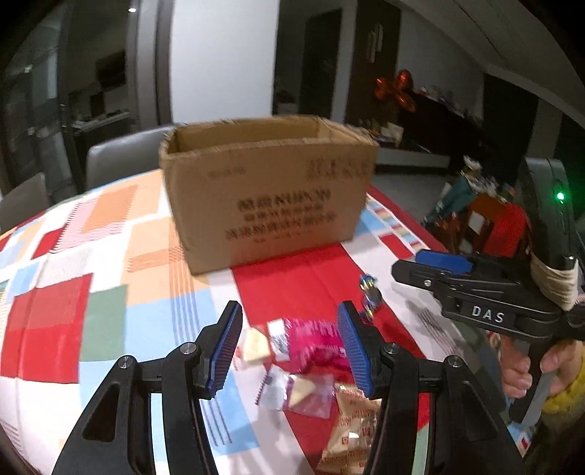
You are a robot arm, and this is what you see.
Depth of the open cardboard box @ column 267, row 190 from the viewer? [centimeters]
21.6 centimetres

From the camera's point of view, which is nearer: the point at column 355, row 327 or the beige packet @ column 347, row 434?
The point at column 355, row 327

What's the range from the camera to the point at column 472, row 332? [centimeters]
20.9 centimetres

Which one is deeper in the image, the pink packet @ column 314, row 342 or the point at column 335, row 110?
The point at column 335, row 110

camera to the point at column 262, row 206 distance pls
[centimeters]
22.7 centimetres

depth of the point at column 188, row 239
[centimeters]
21.9 centimetres

Who is nearer to the camera, the point at column 297, row 354 or the point at column 473, row 199?
The point at column 297, row 354

Roughly how far is the pink packet @ column 314, row 342 from the beige packet @ column 347, row 434 in the actual scene? [centimeters]
8.6 centimetres

